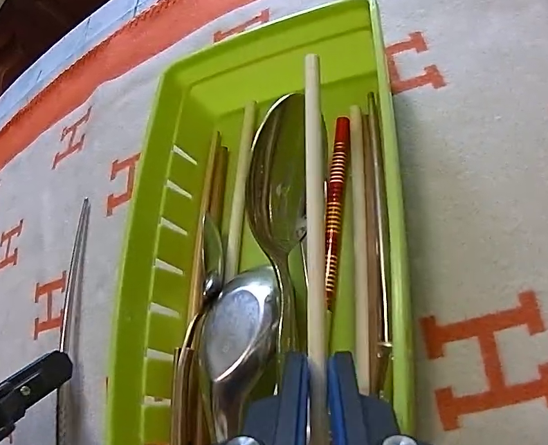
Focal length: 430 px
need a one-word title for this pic Utensils
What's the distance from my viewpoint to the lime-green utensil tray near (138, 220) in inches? 7.2 inches
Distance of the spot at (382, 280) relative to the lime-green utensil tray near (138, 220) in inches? 4.3 inches
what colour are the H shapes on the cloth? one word Orange
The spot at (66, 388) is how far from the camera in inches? 9.2 inches
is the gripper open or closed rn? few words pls nearly closed, around a stick
